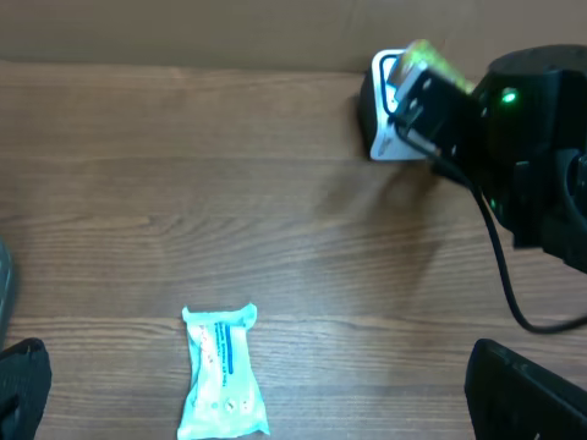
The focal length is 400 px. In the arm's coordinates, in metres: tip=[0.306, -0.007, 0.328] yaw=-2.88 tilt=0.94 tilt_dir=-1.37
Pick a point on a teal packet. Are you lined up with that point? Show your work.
Teal packet: pixel (223, 414)
Where the gripper would land if it went straight down: (223, 410)
Gap right in the picture ≈ 0.000 m
Gap up in the picture ≈ -0.004 m
Picture right, in the arm's axes = (cos(yaw), sin(yaw)) = (cos(-2.88), sin(-2.88)) = (-0.966, -0.259)
Picture up, in the arm's axes = (-sin(yaw), cos(yaw)) = (0.259, -0.966)
Move = gap right × picture right + gap up × picture up = 0.000 × (-0.966, -0.259) + (-0.004) × (0.259, -0.966) = (-0.001, 0.004) m
New position = tip + move = (0.306, -0.007) + (-0.001, 0.004) = (0.305, -0.003) m
Length of the move = √((-0.001)² + 0.004²) = 0.004 m
Lined up (within 0.02 m)? 0.004 < 0.02, so yes
